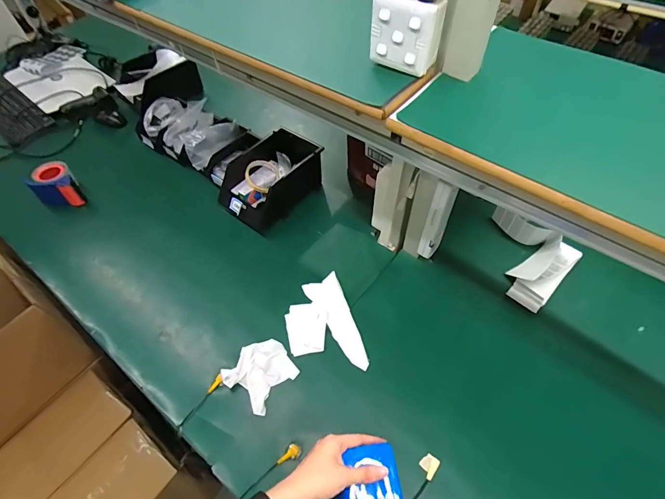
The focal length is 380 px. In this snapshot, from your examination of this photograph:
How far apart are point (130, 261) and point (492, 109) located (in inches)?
49.48

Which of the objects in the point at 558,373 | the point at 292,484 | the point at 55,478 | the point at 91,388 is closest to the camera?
the point at 292,484

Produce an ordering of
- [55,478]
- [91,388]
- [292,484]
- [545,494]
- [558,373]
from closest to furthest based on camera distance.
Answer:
[292,484] < [545,494] < [558,373] < [55,478] < [91,388]

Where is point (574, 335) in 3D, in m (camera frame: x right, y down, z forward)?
(0.493, 0.175, 0.776)

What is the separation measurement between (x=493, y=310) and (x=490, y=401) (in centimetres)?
18.6

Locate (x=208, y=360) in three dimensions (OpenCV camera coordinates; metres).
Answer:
(-0.248, 0.222, 0.766)

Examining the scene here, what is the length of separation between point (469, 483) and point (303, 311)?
433 millimetres

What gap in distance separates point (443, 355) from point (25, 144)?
4.535ft

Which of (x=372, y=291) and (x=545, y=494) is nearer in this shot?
(x=545, y=494)

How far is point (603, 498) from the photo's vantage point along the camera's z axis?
61.2cm

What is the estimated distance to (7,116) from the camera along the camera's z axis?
55.56 inches

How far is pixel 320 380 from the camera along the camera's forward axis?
73.4 cm

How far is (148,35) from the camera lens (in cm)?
80.1

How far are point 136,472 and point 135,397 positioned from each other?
31.3 centimetres

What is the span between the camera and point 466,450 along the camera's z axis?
68.4 cm

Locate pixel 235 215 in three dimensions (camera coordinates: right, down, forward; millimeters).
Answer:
(-242, -85, 953)

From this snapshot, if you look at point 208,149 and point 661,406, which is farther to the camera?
point 208,149

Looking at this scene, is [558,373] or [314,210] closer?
[558,373]

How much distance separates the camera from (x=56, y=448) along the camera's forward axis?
1.078m

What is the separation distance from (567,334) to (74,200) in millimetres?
1260

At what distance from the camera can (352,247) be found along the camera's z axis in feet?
3.054

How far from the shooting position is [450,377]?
74.3 cm

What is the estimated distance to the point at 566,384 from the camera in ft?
2.281
